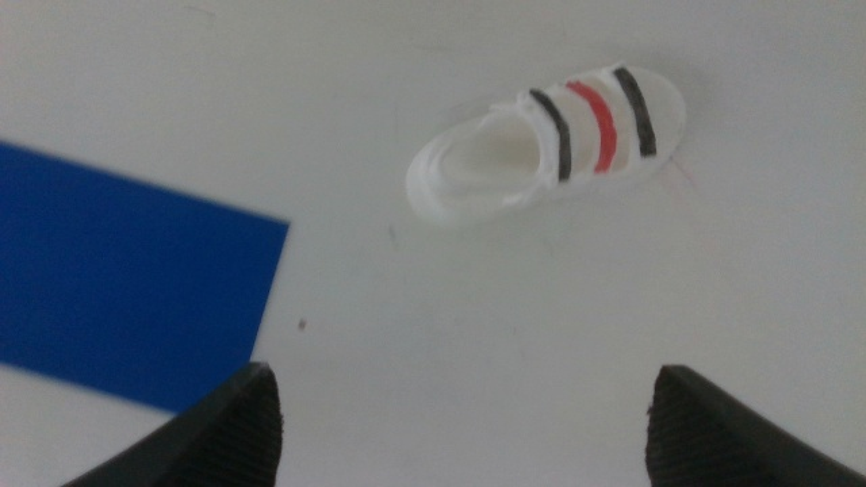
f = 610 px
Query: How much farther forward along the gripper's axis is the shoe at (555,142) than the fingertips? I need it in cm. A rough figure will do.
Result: 14 cm
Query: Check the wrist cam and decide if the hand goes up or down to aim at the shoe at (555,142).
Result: up
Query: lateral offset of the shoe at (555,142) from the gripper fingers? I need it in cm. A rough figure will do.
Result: 4 cm right
